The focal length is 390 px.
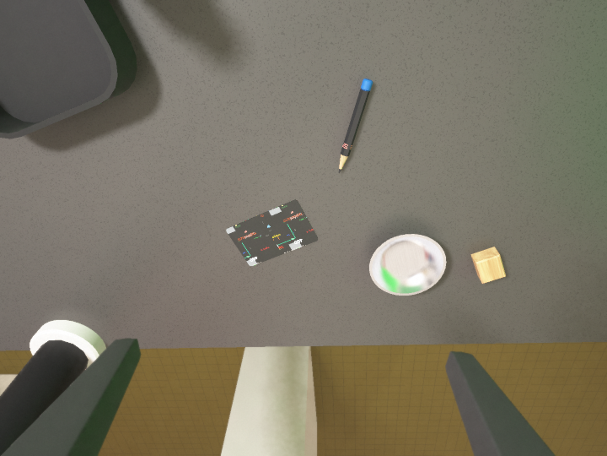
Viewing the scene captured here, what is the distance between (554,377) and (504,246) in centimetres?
151.3

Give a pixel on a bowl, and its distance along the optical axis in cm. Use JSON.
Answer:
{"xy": [407, 264], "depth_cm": 42.2}

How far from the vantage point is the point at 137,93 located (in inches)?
13.61

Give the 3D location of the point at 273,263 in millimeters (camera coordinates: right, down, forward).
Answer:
(-34, 40, 434)

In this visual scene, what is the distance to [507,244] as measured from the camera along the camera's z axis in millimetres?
408

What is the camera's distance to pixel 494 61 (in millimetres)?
320

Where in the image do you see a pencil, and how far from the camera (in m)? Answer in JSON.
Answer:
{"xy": [355, 121], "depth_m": 0.342}

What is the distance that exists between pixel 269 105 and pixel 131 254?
0.234 m

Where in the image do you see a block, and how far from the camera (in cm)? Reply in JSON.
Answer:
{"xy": [488, 264], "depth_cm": 40.1}

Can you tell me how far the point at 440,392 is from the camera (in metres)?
1.633

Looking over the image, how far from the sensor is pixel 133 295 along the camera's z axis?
0.467 m

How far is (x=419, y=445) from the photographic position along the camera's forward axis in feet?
6.012

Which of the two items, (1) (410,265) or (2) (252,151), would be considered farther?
(1) (410,265)

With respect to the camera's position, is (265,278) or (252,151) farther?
(265,278)

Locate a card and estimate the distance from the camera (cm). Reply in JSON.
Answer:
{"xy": [272, 233], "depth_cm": 41.3}

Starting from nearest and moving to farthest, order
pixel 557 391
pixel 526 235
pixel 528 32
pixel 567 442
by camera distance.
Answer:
1. pixel 528 32
2. pixel 526 235
3. pixel 557 391
4. pixel 567 442

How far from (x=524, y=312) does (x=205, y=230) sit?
0.381 m

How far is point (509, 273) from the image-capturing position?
42.7 cm

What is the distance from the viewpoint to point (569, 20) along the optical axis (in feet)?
0.994

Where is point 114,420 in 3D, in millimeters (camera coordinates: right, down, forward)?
(-904, 920, 1841)

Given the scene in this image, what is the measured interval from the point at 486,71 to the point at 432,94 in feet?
0.150
